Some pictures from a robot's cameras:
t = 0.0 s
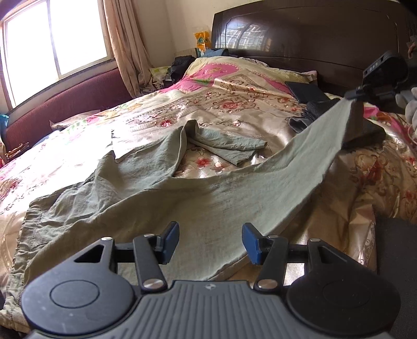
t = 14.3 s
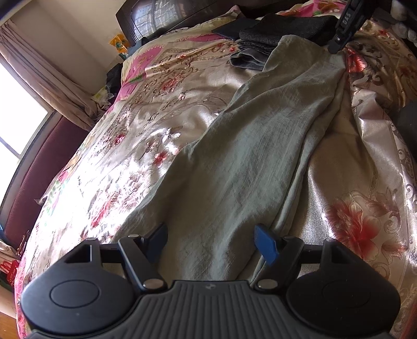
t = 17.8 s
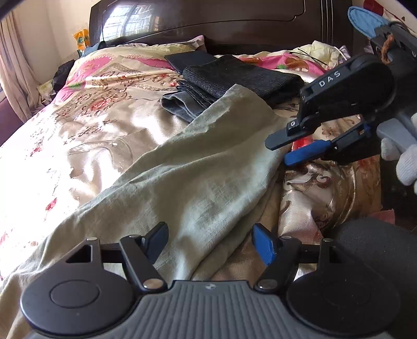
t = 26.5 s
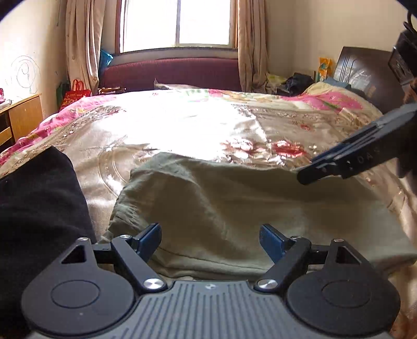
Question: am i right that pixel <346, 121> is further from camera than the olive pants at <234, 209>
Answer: yes

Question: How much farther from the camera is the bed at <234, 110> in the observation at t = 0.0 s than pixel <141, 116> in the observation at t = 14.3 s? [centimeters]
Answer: 9.5 centimeters

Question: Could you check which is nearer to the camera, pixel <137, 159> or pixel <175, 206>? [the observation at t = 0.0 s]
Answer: pixel <175, 206>

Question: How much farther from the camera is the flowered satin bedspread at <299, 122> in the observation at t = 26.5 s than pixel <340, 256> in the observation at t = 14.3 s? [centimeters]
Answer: 59.3 centimeters

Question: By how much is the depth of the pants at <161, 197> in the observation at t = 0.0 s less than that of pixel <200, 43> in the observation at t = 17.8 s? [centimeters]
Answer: 37.6 centimeters

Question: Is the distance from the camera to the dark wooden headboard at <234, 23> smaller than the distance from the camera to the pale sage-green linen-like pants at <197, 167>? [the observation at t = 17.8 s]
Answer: no

